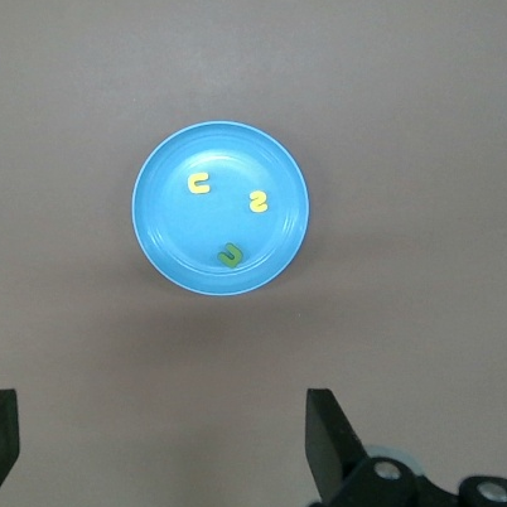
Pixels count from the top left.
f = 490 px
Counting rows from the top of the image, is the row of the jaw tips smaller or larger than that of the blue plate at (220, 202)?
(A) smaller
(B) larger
(B)
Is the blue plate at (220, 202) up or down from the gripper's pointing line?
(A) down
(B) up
(B)
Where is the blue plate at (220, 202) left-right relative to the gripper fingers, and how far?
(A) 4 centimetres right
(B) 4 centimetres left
(A)
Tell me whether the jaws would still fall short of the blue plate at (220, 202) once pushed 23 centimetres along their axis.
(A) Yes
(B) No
(A)
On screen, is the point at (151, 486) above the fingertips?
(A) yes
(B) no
(B)
